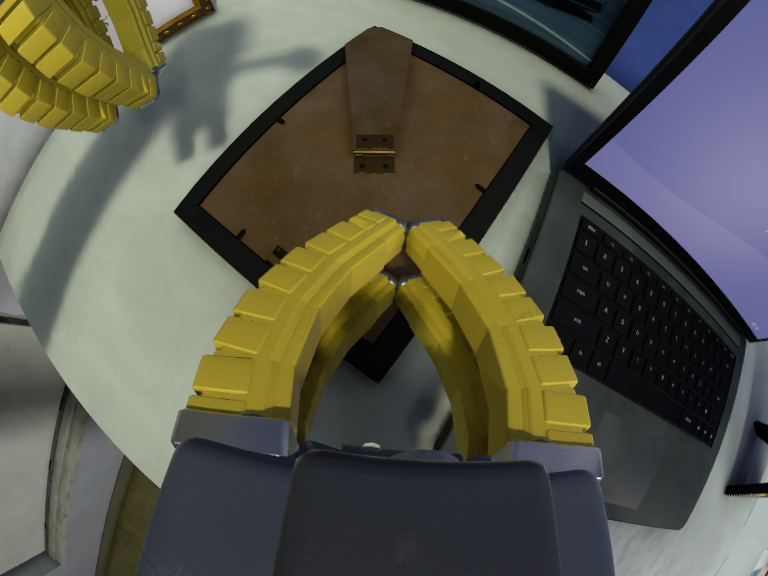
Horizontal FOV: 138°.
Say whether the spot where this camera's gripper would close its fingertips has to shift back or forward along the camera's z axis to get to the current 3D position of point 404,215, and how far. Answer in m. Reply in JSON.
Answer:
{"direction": "forward", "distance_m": 0.055}

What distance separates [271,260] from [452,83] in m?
0.20

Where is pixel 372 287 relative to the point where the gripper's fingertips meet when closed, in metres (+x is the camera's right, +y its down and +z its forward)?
(-0.013, 0.013, -0.006)

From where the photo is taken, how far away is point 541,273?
0.20 m

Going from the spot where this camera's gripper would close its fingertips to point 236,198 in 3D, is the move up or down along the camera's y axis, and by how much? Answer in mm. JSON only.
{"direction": "up", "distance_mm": 49}

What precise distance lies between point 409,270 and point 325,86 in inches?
6.48

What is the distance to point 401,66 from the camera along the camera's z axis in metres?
0.22

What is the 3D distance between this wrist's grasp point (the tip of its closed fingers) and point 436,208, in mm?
74

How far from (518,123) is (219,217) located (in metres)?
0.24

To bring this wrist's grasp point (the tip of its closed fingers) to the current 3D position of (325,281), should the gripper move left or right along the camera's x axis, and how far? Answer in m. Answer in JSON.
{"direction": "left", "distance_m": 0.025}

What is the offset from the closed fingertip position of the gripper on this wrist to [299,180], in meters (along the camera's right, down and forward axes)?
(-0.065, -0.060, 0.056)

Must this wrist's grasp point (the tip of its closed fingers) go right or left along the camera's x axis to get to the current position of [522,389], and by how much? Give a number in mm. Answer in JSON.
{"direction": "right", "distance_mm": 27}

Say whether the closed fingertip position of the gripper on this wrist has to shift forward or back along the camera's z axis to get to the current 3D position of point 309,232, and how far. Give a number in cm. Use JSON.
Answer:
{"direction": "forward", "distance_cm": 5.1}

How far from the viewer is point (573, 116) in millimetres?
240

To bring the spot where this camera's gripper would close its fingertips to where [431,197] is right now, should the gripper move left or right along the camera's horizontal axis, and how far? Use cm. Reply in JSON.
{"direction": "right", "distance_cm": 2.4}

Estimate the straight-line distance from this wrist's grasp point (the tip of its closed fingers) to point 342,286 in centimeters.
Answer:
5.4

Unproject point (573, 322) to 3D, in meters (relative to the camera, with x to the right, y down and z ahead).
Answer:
(0.130, 0.024, 0.191)

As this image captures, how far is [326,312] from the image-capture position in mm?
92

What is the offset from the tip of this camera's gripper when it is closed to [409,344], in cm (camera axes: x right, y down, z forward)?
(0.9, 5.0, 5.6)

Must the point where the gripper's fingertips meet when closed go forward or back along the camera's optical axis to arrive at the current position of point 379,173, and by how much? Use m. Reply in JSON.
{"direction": "forward", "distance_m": 0.058}
